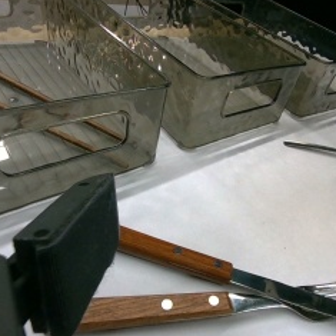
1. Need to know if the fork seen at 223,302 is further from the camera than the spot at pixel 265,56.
no
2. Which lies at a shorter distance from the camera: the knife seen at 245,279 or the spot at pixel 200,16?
knife seen at 245,279
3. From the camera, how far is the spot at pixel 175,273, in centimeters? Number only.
19.9
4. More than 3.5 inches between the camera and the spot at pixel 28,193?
yes
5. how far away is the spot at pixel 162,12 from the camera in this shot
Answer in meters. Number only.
0.486
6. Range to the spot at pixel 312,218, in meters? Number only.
0.252
